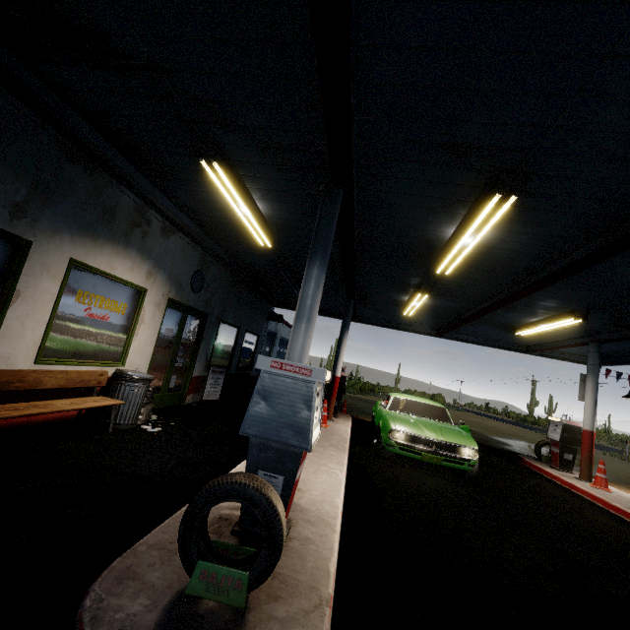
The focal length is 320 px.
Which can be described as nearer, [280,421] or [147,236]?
[280,421]

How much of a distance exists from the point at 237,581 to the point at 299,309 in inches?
103

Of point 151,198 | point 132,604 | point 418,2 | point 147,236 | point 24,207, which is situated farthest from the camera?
point 147,236

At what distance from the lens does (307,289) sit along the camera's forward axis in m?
3.91

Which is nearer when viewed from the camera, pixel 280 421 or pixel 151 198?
pixel 280 421

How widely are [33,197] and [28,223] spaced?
0.35 meters

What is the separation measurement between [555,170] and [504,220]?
3.75ft

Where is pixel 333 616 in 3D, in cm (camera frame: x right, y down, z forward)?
(13, 220, 230)

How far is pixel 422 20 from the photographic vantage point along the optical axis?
2268 mm

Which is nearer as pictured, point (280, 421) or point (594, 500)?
point (280, 421)

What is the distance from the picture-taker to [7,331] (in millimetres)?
3982

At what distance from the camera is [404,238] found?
225 inches

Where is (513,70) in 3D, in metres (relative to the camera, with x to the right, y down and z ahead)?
(1.56, -1.92, 2.48)

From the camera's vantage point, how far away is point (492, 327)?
430 inches

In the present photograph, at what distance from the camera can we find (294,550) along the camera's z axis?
105 inches

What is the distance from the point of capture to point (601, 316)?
24.8ft

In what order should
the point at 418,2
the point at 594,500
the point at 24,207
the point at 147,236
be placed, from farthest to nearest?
the point at 594,500 → the point at 147,236 → the point at 24,207 → the point at 418,2

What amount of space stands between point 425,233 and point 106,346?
5.95 meters

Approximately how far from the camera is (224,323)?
397 inches

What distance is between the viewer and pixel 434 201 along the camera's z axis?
440 centimetres

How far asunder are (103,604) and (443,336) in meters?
13.4

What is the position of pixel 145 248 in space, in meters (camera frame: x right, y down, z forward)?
(-3.27, -1.28, 6.06)

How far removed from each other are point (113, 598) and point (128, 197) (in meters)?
5.56
